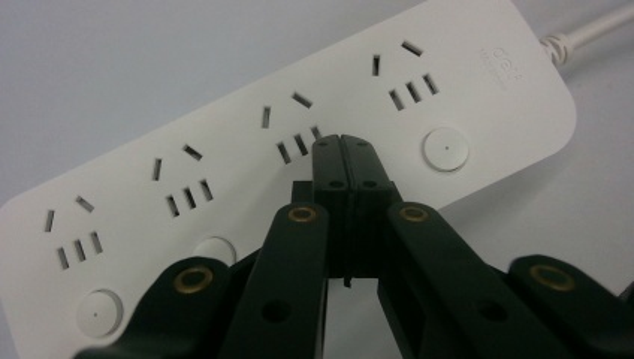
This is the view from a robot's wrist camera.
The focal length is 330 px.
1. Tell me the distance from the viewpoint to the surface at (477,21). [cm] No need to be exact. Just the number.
11
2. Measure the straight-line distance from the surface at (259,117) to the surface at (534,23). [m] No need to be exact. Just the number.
0.13
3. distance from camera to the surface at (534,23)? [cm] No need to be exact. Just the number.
14
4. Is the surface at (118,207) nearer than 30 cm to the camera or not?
yes
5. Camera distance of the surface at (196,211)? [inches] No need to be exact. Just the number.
4
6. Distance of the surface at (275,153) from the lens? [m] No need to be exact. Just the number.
0.11
